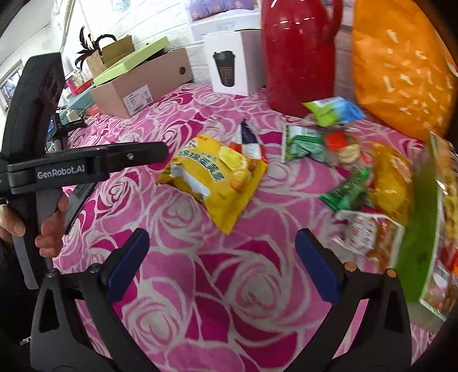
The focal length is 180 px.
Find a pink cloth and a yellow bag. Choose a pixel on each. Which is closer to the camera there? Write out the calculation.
Pink cloth: pixel (210, 300), depth ≈ 12.9 cm
Yellow bag: pixel (207, 169), depth ≈ 17.3 cm
Compare the depths: 12.9 < 17.3
Answer: pink cloth
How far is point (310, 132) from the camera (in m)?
0.187
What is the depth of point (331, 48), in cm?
17.3
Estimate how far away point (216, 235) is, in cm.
16.7
